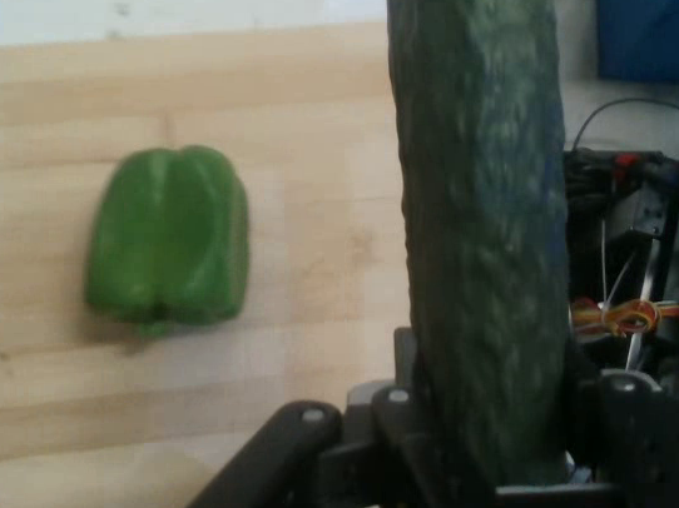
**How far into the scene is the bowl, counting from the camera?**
I can't find the bowl in this picture.

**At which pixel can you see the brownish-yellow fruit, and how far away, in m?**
I can't answer that: there isn't a brownish-yellow fruit in the photo.

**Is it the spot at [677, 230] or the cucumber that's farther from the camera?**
The spot at [677, 230]

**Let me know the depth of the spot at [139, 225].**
0.327m

